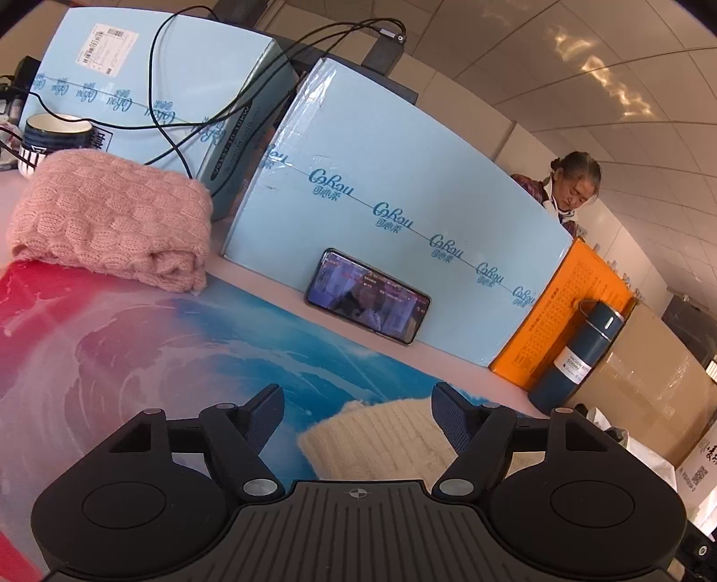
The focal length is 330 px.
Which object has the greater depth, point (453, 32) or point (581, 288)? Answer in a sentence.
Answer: Point (453, 32) is further.
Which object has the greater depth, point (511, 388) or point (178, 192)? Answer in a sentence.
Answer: Point (511, 388) is further.
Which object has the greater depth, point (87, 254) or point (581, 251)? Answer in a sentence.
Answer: Point (581, 251) is further.
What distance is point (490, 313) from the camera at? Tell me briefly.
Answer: Around 50.1 cm.
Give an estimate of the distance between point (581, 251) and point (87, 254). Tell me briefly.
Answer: Close to 66.8 cm.
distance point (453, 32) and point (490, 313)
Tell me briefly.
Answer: Roughly 318.7 cm.
